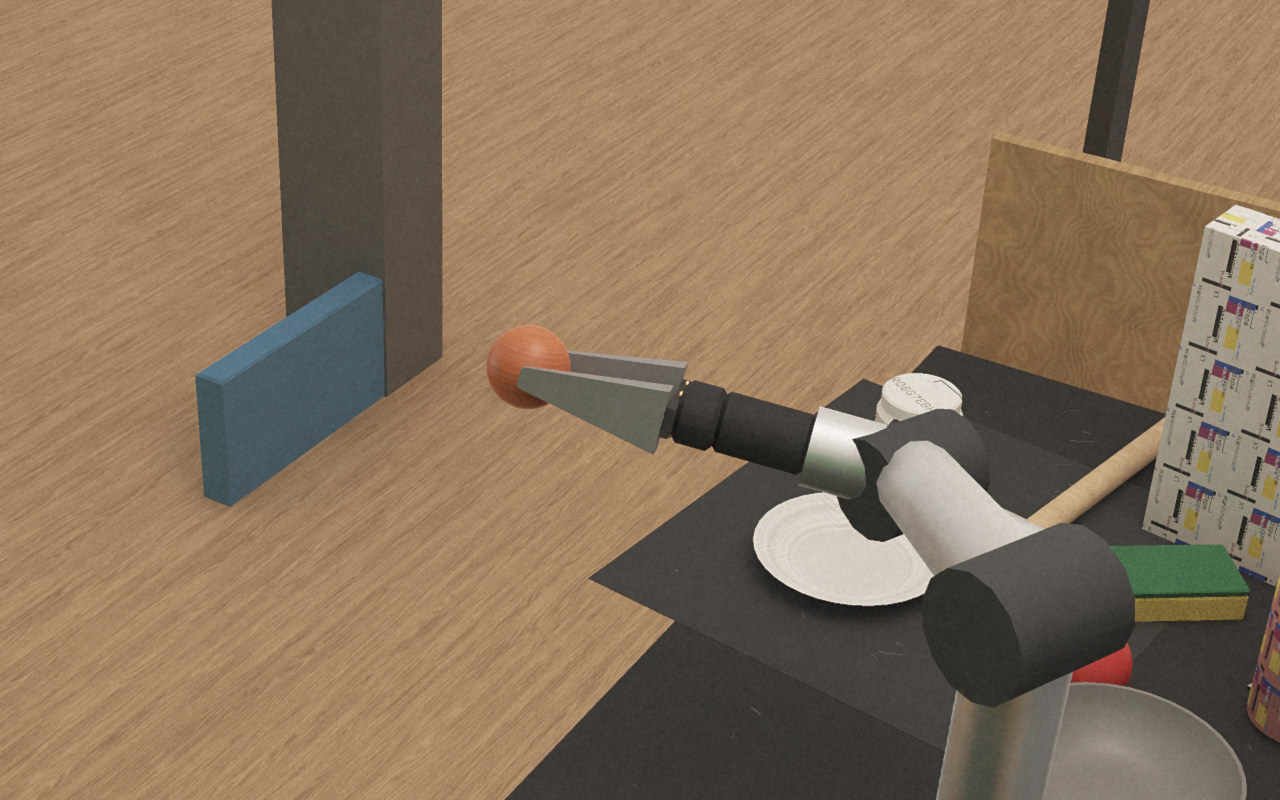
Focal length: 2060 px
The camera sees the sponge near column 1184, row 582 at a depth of 1.7 m.
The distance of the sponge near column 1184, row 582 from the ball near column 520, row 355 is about 0.6 m.
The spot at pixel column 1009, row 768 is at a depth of 1.0 m.
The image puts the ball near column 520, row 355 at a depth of 1.4 m.
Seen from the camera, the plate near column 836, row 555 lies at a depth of 1.7 m.
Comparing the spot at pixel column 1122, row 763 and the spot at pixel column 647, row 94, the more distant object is the spot at pixel column 647, row 94.
